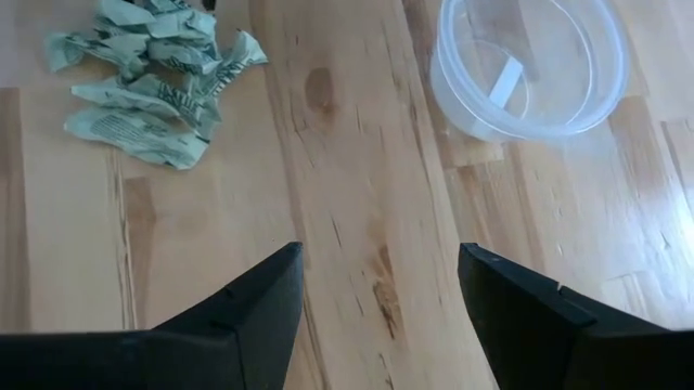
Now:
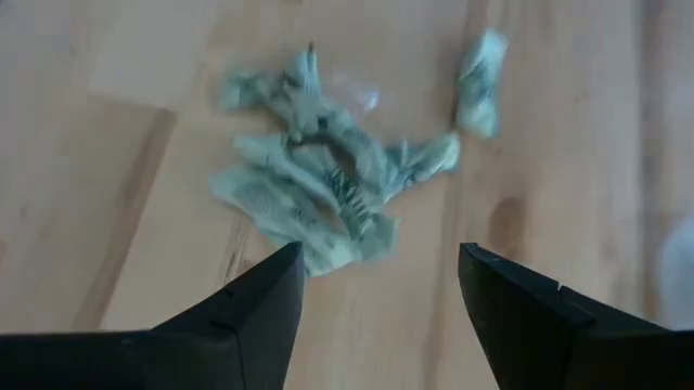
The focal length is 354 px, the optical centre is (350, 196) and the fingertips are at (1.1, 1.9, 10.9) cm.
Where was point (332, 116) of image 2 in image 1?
[147, 48]
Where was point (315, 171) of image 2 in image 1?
[149, 94]
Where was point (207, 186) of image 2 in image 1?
[66, 132]
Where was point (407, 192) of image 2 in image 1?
[231, 86]
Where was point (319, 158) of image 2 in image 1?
[147, 84]
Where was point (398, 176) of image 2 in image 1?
[217, 74]
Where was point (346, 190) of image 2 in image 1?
[176, 96]
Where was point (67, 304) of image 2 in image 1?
out of view
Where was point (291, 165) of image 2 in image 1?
[129, 94]
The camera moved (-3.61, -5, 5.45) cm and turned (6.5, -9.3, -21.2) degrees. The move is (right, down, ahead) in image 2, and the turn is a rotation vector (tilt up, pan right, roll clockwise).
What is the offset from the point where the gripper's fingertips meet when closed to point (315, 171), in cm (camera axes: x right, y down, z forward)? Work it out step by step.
Match in image 1: (149, 94)
Lens distortion: small
Without the rotation = (149, 94) rotated by (-6.5, 9.3, 21.2) degrees = (261, 92)
Shift in y = 92 − 171 = -79 px
Pixels from centre = 92 − 196 = -104 px
Depth = (focal length × move down − pixels from centre × move ahead) ÷ shift = (354 × (-5) − (-104) × 5.45) ÷ (-79) = (-1770 − (-566.8)) ÷ (-79) = -1203.2 ÷ (-79) = 15.2 cm
Right of the camera = (x − centre x) × depth ÷ focal length = (315 − 350) × 15.2 ÷ 354 = -1.5 cm
Down from the camera = (y − centre y) × depth ÷ focal length = (171 − 196) × 15.2 ÷ 354 = -1.1 cm
From the fingertips = (right, down, depth) − fingertips = (-1.5, -1.1, 15.2) − (1.1, 1.9, 10.9) = (-2.6, -3.0, 4.3) cm
Would closing now pinch that exact spot? no
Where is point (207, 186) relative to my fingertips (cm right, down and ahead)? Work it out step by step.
Match in image 1: (66, 132)
Lens distortion: small
Without the rotation = (66, 132) rotated by (-6.5, 9.3, 21.2) degrees = (184, 100)
Shift in y = 100 − 186 = -86 px
Pixels from centre = 100 − 196 = -96 px
Depth = (focal length × move down − pixels from centre × move ahead) ÷ shift = (354 × (-5) − (-96) × 5.45) ÷ (-86) = (-1770 − (-523.2)) ÷ (-86) = -1246.8 ÷ (-86) = 14.5 cm
Right of the camera = (x − centre x) × depth ÷ focal length = (207 − 350) × 14.5 ÷ 354 = -5.9 cm
Down from the camera = (y − centre y) × depth ÷ focal length = (186 − 196) × 14.5 ÷ 354 = -0.4 cm
From the fingertips = (right, down, depth) − fingertips = (-5.9, -0.4, 14.5) − (1.1, 1.9, 10.9) = (-7.0, -2.3, 3.6) cm
Would closing now pinch that exact spot? no
